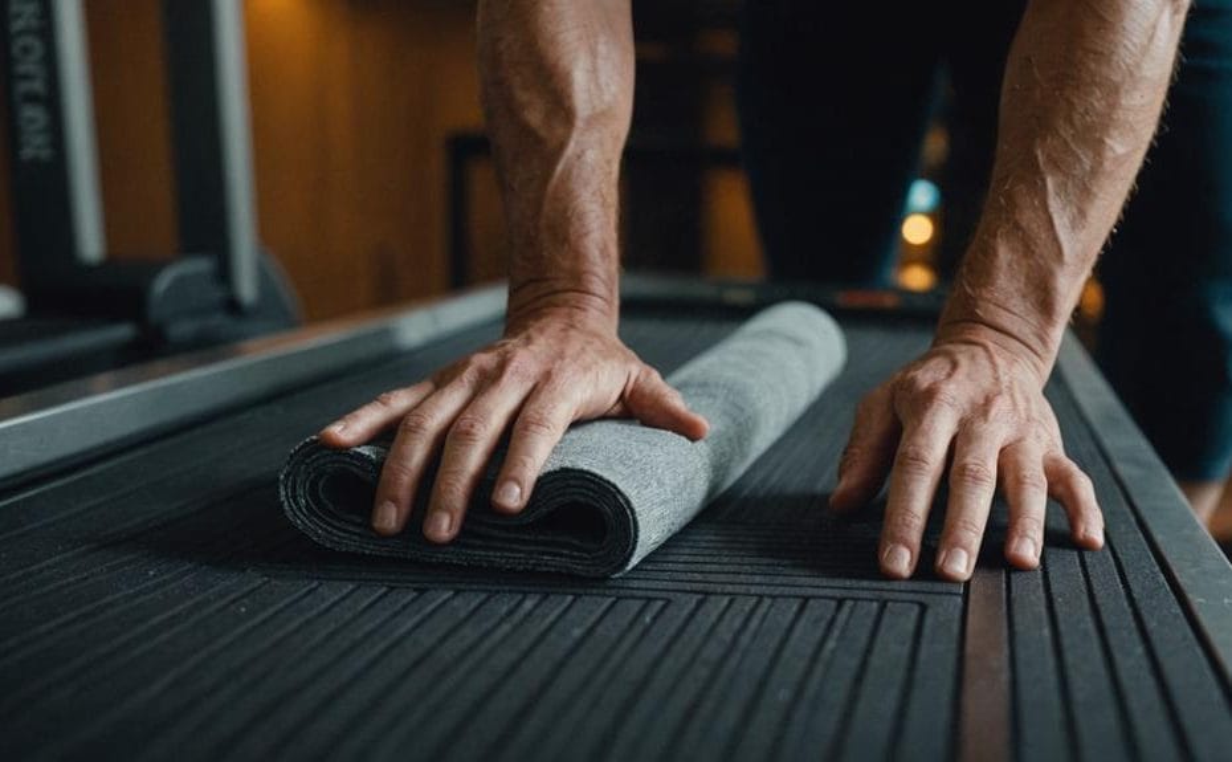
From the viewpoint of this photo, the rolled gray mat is 1.037 metres away.
